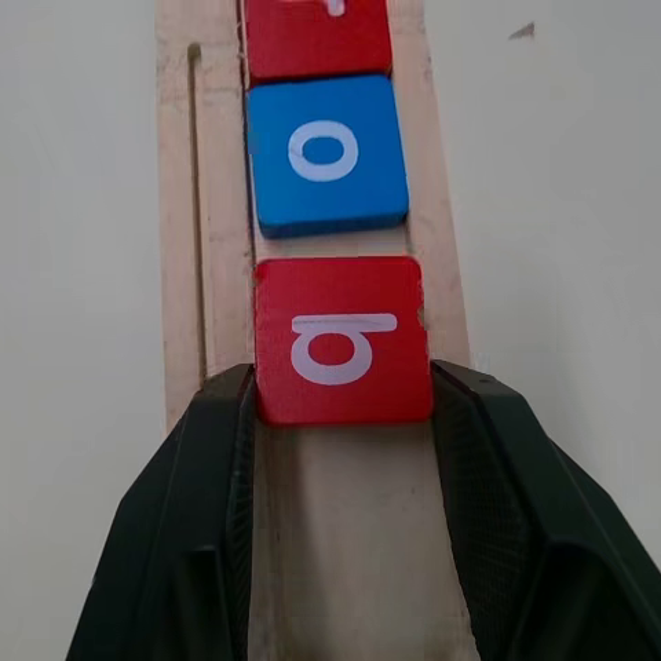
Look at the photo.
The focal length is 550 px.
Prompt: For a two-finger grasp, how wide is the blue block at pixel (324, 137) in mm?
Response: The width of the blue block at pixel (324, 137) is 30 mm.

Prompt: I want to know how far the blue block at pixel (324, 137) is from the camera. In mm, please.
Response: The estimated depth of the blue block at pixel (324, 137) from the camera is 110 mm.

